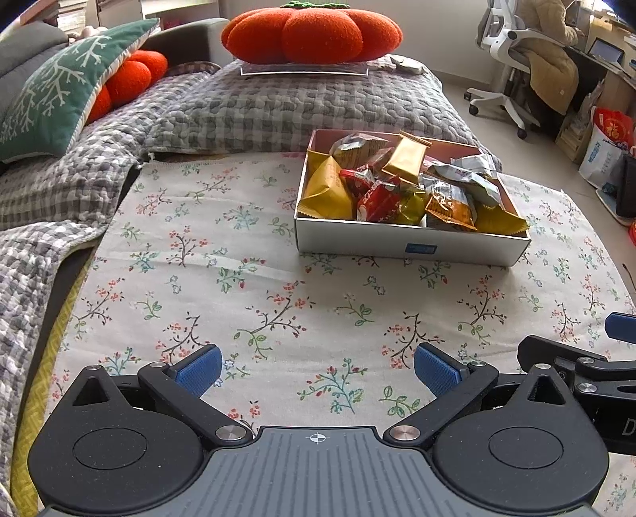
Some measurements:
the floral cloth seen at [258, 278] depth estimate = 0.28 m.
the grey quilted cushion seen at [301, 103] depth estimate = 0.39 m.
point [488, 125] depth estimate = 1.32 m.
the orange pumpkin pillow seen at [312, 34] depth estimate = 0.36 m.
